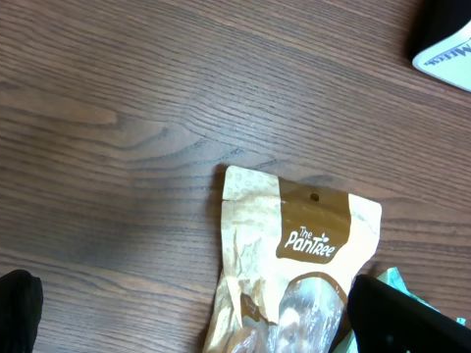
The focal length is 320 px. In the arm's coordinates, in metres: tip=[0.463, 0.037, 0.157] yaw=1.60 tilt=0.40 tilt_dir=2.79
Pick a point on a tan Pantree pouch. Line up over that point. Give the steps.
Tan Pantree pouch: pixel (301, 228)
Going straight down, the gripper lands at: (158, 201)
Gap right in the picture: about 0.104 m
Gap up in the picture: about -0.016 m
Picture right, in the arm's axes = (cos(yaw), sin(yaw)) = (cos(1.60), sin(1.60)) = (-0.029, 1.000)
Picture up, in the arm's axes = (-sin(yaw), cos(yaw)) = (-1.000, -0.029)
Move = gap right * picture right + gap up * picture up = 0.104 * (-0.029, 1.000) + (-0.016) * (-1.000, -0.029) = (0.013, 0.104) m
Goal = tip + move = (0.463, 0.037) + (0.013, 0.104) = (0.476, 0.141) m
Length of the move = sqrt(0.013^2 + 0.104^2) = 0.105 m
Already lined up (within 0.02 m)? 0.105 >= 0.02, so no
